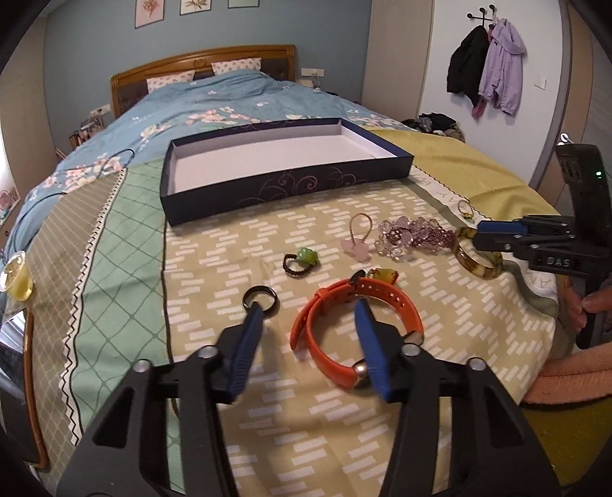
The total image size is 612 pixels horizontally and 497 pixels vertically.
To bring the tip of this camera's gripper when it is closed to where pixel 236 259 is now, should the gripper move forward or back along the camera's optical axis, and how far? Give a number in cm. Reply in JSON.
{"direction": "forward", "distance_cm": 3.7}

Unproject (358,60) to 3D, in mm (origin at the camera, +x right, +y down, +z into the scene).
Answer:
(561, -2089, 1995)

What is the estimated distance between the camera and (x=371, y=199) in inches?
9.46

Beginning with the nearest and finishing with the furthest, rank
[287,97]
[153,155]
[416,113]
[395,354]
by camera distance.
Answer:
[395,354]
[153,155]
[287,97]
[416,113]

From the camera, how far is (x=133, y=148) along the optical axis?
2.005ft

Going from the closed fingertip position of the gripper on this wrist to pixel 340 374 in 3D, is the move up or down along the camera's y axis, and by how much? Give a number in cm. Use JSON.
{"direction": "down", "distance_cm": 2.7}

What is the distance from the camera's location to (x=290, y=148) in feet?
1.072

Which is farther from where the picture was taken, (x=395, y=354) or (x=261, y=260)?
(x=261, y=260)

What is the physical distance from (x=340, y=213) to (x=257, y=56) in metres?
2.263

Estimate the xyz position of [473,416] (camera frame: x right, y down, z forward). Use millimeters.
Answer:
(46, 48, 40)

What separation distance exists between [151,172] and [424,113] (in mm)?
2145

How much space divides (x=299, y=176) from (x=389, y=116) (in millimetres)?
2378

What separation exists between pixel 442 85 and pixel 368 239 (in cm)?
202.8

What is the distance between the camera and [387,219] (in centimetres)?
21.7

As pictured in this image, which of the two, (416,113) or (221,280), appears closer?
(221,280)

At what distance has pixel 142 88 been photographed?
4.342ft

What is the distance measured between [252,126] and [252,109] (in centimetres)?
72.3

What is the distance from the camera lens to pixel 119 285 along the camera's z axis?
0.135m

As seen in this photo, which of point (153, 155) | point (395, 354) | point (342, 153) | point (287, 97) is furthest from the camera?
point (287, 97)

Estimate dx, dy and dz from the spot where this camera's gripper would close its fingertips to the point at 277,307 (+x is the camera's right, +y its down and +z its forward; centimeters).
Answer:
(-1.9, 0.3, 1.1)

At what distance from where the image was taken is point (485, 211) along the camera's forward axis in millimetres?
246

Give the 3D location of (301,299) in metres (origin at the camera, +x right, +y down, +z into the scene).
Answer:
(-0.005, 0.034, 0.147)

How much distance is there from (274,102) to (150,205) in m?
1.100

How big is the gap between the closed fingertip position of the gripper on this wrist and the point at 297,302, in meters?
0.016

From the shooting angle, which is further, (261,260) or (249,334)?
(261,260)

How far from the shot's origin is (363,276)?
155 mm

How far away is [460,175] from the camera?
325mm
